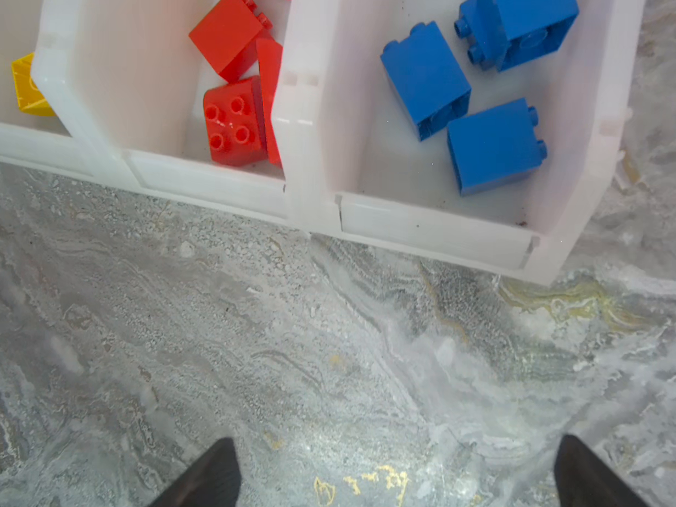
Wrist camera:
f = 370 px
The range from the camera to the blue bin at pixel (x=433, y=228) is 16.9 centimetres.
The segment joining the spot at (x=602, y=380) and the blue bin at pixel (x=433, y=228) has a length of 12.3 centimetres.
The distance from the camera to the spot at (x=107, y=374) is 27.9 centimetres.
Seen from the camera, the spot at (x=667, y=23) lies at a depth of 17.1 centimetres.
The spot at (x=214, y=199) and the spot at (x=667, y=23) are 26.0 centimetres apart.
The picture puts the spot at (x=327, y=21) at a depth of 14.6 centimetres.
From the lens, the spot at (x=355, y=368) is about 22.4 centimetres away.
